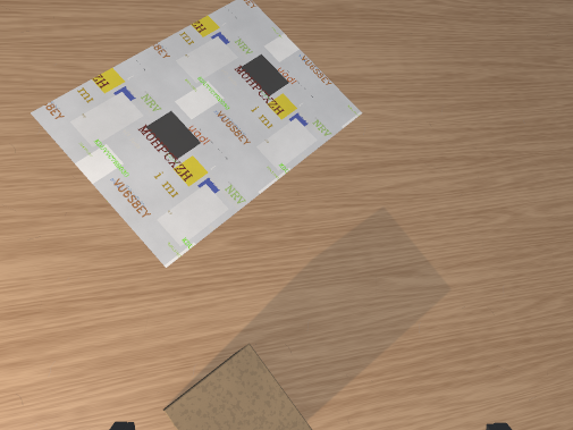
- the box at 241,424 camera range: 35.6 cm
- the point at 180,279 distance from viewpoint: 45.6 cm
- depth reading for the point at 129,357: 42.0 cm
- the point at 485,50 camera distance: 67.3 cm
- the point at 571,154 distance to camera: 64.1 cm
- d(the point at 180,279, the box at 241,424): 15.4 cm
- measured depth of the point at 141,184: 48.0 cm
